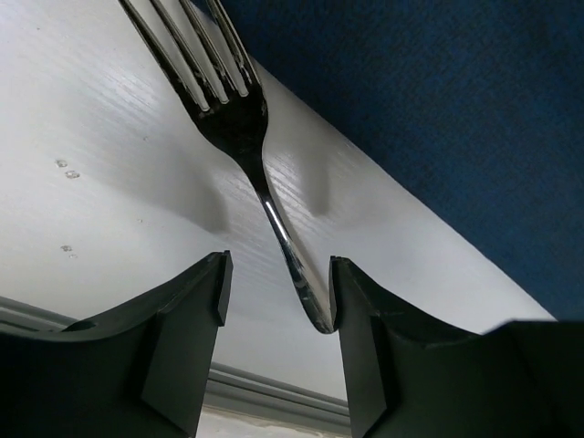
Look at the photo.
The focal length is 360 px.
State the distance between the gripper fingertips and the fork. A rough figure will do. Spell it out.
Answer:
Fifty-nine millimetres.
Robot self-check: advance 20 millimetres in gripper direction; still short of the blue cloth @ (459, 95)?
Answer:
Yes.
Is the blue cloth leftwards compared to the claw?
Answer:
No.
